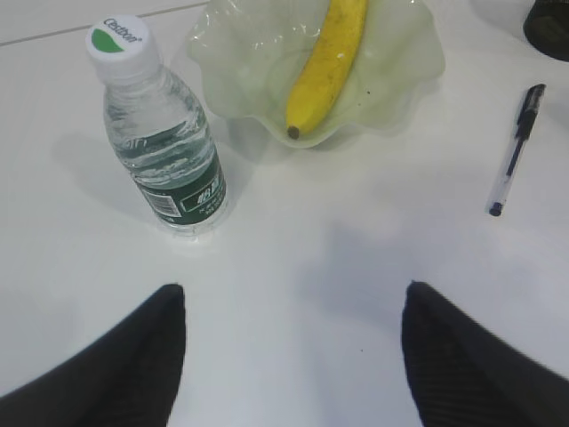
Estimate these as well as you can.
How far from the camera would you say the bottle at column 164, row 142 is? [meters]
0.249 m

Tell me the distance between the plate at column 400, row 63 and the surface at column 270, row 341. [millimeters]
270 mm

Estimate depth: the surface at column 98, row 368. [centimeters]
7.8 cm

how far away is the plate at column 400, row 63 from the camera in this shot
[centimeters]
40.4 cm

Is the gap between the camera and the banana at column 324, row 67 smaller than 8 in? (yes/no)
no

